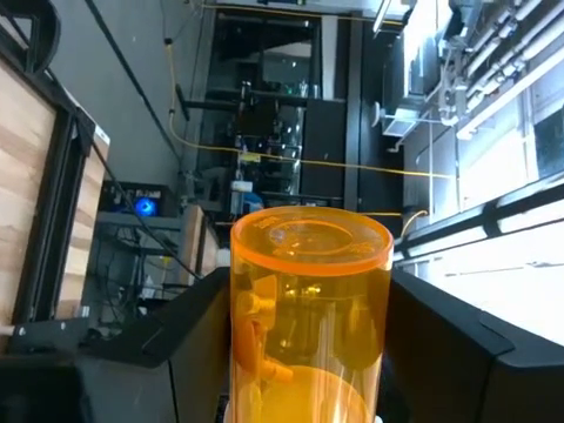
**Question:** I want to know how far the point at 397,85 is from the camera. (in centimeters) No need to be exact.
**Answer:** The depth is 497 centimeters.

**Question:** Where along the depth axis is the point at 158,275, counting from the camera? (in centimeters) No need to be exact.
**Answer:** 301 centimeters from the camera.

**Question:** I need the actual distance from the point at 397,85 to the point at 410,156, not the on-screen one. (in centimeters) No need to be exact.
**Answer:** Roughly 96 centimeters.

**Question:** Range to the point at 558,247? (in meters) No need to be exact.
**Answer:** 2.62 meters or so.

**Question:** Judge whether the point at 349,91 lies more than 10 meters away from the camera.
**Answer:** Nope

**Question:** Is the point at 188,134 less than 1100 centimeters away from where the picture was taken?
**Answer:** Yep

